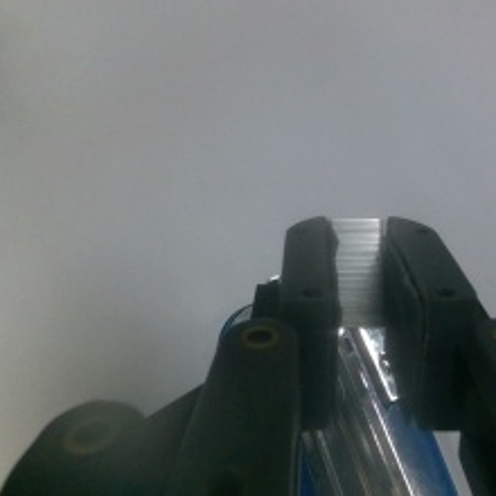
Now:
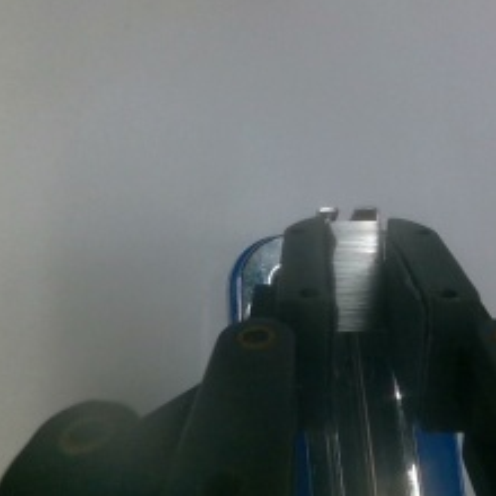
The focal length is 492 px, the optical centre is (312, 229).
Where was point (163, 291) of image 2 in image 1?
[167, 378]
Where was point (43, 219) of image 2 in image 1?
[54, 347]
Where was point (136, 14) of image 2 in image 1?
[86, 155]
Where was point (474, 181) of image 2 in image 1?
[396, 213]
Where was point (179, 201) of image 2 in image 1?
[161, 300]
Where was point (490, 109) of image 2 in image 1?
[394, 150]
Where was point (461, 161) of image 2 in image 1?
[381, 200]
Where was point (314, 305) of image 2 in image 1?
on the gripper
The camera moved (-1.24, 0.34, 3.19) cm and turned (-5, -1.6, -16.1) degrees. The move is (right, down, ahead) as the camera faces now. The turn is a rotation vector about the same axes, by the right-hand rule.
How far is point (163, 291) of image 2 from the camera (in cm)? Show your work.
Match in image 1: (167, 378)
Lens distortion: small
Corrected for the turn = (167, 378) rotated by (5, 1.6, 16.1) degrees = (156, 289)
Shift in x = 156 − 163 = -7 px, too small to triangulate
Depth by eye ≈ 14.3 cm
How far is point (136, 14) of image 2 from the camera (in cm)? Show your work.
Match in image 1: (86, 155)
Lens distortion: small
Corrected for the turn = (86, 155) rotated by (5, 1.6, 16.1) degrees = (133, 53)
Shift in y = 53 − 14 = 39 px
Pixels from centre = 53 − 229 = -176 px
Depth = (focal length × move down − pixels from centre × move ahead) / shift = (492 × 0.34 − (-176) × 3.19) / 39 = (167.28 − (-561.44)) / 39 = 728.72 / 39 = 18.7 cm
